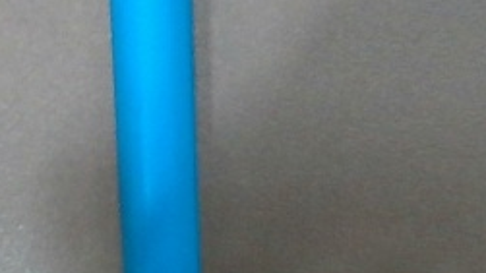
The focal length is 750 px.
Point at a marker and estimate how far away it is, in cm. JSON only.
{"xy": [153, 88], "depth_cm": 13.0}
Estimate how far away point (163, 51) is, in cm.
12.9
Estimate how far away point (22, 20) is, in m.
0.149
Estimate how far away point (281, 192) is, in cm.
15.1
